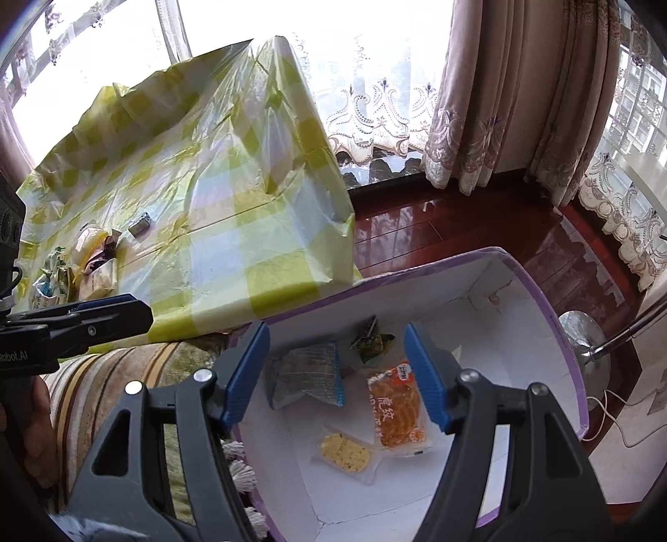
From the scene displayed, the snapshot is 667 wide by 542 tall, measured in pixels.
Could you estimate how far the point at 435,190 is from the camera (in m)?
1.173

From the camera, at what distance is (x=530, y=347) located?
8.89 inches

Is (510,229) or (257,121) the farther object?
(510,229)

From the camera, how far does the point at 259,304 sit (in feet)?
0.673

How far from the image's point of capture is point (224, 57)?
432 mm

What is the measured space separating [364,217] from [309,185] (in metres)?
0.891

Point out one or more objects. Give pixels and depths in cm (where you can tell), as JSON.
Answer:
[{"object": "blue-edged clear packet", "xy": [307, 373]}, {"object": "dark green packet", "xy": [371, 340], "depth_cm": 28.1}, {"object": "yellow biscuit packet", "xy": [346, 452], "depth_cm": 22.4}, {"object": "dark wooden floor", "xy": [459, 217], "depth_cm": 107.1}, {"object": "checked table", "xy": [234, 196], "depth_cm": 28.4}, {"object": "orange bread packet", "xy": [396, 411], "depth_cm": 22.3}]

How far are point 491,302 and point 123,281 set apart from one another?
0.463 meters

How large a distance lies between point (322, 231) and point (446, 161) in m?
0.902

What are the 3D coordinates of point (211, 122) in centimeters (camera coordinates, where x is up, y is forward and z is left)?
(26.4, 40.1, 24.2)

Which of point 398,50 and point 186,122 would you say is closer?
point 186,122

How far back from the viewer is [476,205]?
3.649ft

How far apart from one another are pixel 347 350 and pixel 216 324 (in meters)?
0.165

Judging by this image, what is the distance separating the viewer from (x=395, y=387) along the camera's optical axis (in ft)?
0.774

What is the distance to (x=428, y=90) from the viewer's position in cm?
86.6

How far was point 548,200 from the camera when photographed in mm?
1137

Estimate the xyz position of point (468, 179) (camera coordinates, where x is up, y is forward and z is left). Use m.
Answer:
(0.342, 0.954, -0.558)

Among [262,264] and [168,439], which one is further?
[262,264]
